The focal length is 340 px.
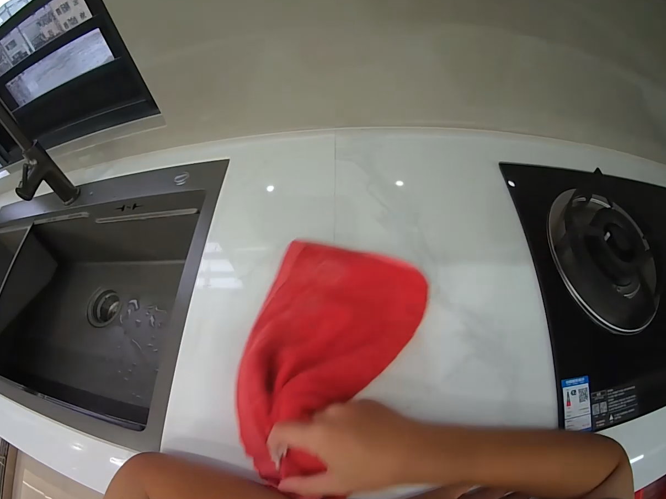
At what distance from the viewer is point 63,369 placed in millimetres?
590

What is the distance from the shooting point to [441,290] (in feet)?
1.26

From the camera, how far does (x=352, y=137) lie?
54.2 cm

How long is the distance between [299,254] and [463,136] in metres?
0.36

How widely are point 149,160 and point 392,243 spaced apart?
19.23 inches

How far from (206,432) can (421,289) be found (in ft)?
0.92

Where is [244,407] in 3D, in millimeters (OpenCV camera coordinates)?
(-80, 150, 287)

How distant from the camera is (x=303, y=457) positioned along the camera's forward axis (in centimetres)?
25.2

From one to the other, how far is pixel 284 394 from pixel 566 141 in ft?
2.21

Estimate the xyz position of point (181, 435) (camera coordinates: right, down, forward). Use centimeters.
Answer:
(-15.9, 20.5, 30.2)

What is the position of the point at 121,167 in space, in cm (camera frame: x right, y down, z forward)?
(-42.4, -17.7, 58.2)

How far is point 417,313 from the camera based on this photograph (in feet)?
1.16

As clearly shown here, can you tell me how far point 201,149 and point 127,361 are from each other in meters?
0.47

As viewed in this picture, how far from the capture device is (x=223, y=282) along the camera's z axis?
0.41 metres

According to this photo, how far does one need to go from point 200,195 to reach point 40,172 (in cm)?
34.3

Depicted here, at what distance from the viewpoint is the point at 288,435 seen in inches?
9.55

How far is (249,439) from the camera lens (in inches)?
10.83

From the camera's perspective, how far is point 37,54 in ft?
1.39
